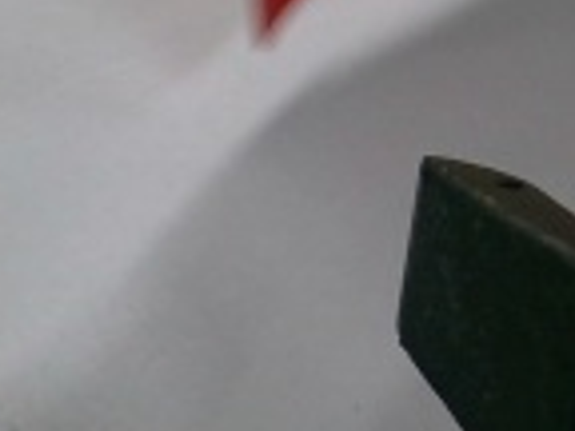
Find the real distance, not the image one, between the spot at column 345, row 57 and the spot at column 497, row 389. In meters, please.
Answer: about 0.11 m
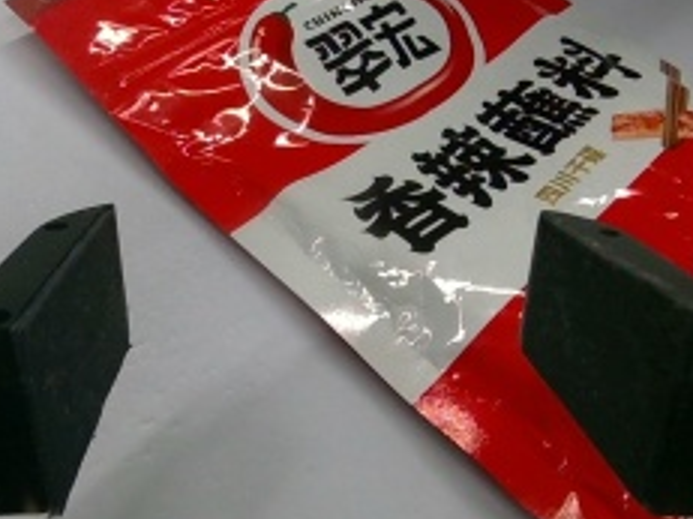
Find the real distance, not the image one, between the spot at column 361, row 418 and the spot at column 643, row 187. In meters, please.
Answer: about 0.09 m
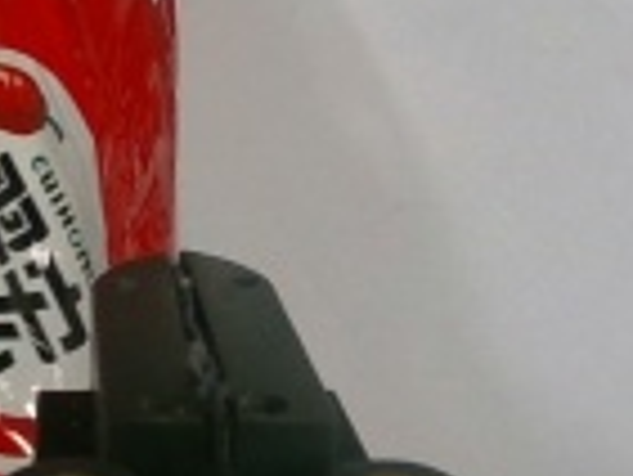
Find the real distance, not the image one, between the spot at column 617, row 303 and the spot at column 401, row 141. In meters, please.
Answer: about 0.05 m
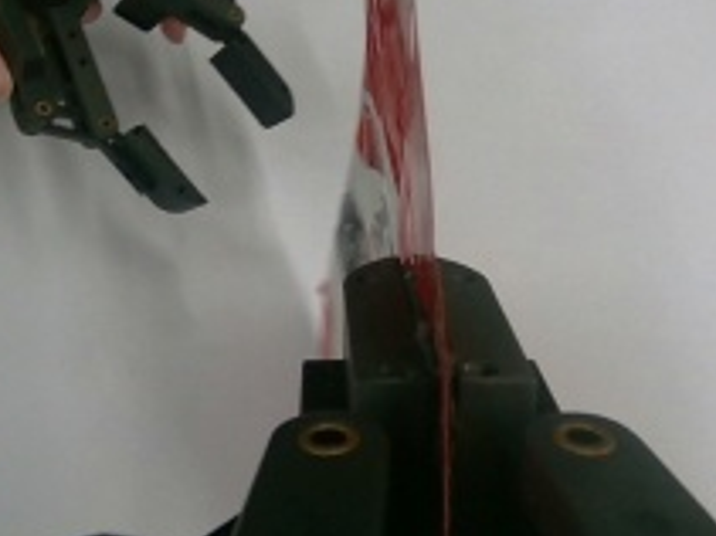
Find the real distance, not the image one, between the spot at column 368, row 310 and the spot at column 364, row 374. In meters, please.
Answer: about 0.02 m
